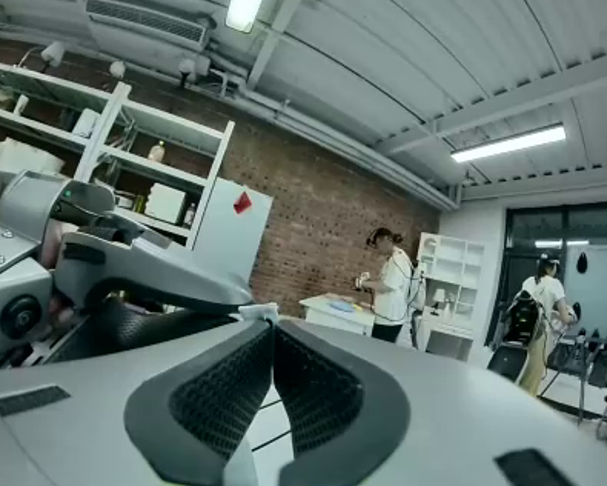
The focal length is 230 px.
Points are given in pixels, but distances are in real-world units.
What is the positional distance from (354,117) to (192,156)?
198.7 cm

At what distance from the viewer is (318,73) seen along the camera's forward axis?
1966mm

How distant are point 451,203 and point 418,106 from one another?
6.266ft

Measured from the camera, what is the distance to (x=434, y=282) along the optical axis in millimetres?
3316

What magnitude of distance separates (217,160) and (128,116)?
0.973 meters

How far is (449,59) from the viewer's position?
1.401 metres

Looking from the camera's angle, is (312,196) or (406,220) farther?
(406,220)

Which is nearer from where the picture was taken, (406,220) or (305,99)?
(305,99)

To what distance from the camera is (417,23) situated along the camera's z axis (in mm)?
1184

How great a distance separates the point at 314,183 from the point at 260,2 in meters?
2.032

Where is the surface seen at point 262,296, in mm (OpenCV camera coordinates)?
(-464, 613, 2616)

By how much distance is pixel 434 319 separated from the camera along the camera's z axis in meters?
2.976

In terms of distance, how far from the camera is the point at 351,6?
1178 millimetres

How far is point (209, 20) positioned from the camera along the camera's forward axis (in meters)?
1.111

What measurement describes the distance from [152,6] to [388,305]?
11.488 ft

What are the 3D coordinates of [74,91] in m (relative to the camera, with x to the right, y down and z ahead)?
(-1.879, -1.192, 1.101)

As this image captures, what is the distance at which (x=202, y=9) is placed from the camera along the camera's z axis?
50.38 inches

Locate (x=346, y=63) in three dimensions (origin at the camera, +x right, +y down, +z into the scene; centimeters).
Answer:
(44.8, -164.7, 177.2)

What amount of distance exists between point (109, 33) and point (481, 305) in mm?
5505

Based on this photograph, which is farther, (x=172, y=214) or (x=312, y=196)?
(x=312, y=196)

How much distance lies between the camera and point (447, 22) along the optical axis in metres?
1.088
